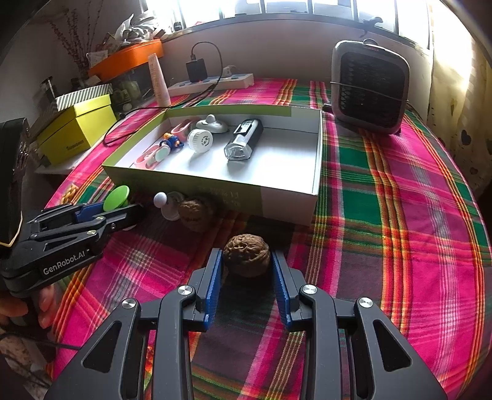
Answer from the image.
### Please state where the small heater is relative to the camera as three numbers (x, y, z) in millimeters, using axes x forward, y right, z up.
(162, 164, 168)

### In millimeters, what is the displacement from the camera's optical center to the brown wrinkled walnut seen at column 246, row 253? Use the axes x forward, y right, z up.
(105, 1, -27)

